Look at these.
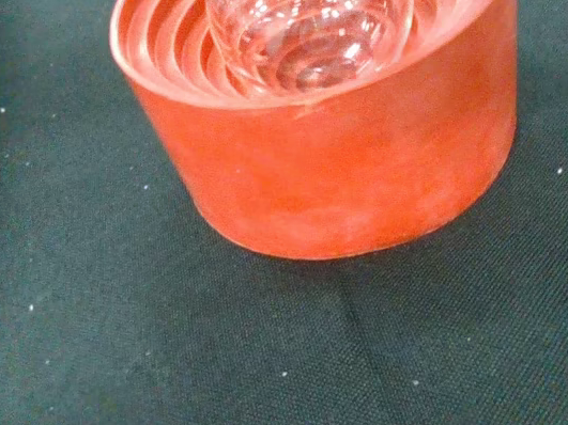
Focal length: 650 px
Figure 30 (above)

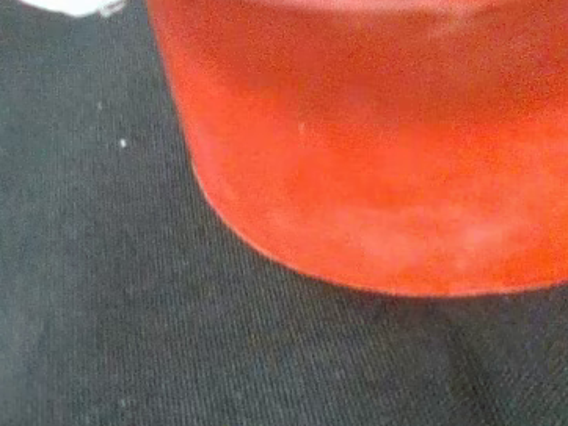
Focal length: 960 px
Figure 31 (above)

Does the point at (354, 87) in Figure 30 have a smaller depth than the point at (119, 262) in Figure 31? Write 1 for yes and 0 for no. 1
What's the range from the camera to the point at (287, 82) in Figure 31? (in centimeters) 12.3
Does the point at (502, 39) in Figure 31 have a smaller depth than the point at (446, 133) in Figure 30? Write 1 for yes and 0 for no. 1
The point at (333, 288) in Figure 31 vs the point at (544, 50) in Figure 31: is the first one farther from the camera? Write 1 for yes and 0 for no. 1
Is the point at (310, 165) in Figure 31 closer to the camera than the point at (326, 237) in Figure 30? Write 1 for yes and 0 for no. 1
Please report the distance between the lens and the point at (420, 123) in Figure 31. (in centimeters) 12.1
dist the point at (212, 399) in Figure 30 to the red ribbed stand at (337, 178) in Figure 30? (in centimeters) 5.5
